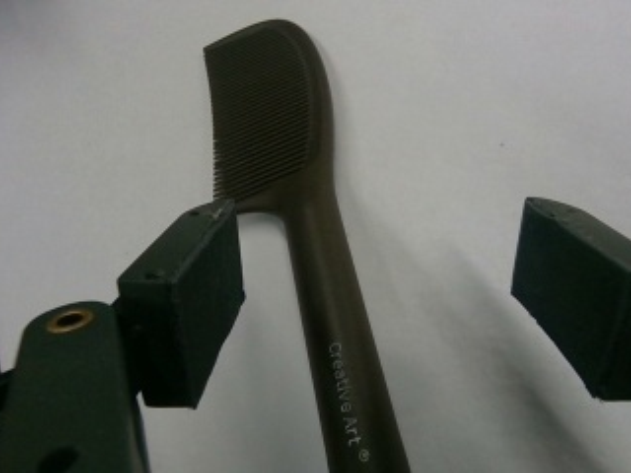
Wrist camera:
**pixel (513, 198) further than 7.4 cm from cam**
Yes.

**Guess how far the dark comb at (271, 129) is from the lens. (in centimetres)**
16.6 cm.

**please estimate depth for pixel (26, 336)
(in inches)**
2.6 in.

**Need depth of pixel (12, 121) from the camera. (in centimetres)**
23.4 cm.

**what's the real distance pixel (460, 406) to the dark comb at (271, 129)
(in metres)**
0.117 m.

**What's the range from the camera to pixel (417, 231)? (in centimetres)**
13.7 cm.

